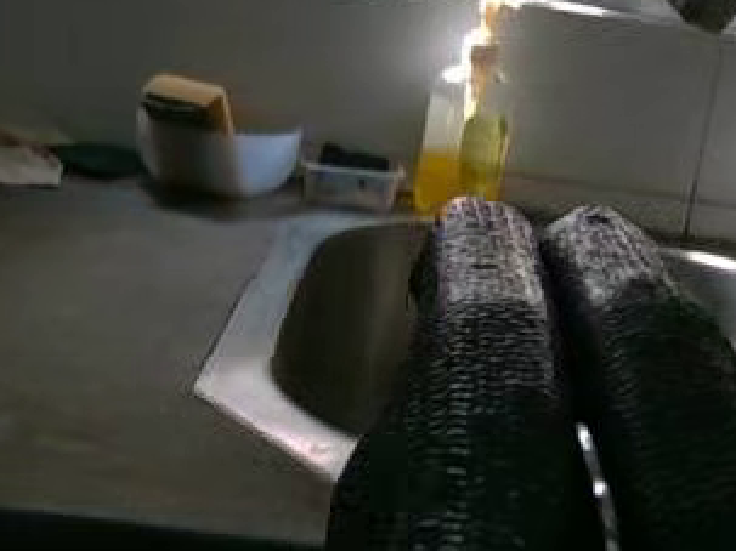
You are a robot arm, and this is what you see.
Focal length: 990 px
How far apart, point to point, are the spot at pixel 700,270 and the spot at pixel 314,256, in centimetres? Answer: About 33.9 centimetres.
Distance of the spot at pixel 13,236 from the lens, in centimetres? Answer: About 59.3 centimetres.
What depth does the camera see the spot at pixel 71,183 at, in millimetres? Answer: About 732 millimetres.
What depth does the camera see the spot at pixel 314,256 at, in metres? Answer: About 0.646 metres.
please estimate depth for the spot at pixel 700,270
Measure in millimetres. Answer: About 792 millimetres.
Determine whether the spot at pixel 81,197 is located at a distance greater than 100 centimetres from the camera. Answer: No.
